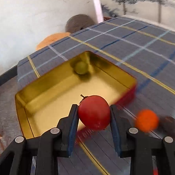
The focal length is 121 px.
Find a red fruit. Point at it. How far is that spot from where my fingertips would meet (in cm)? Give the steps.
Where the fingertips would meet: pixel (94, 110), depth ≈ 12.9 cm
Red fruit: pixel (94, 112), depth ≈ 9.9 cm
Ahead = object depth − fingertip depth = 9.9 − 12.9 = -3.0 cm
Right of the fingertips ≈ 0.0 cm
Down from the fingertips ≈ -0.6 cm
Distance = √(ahead² + right² + down²) = √((-3.0)² + 0.0² + (-0.6)²) = 3.1 cm
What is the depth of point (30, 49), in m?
1.531
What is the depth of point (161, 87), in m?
0.250
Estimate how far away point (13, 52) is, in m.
1.408
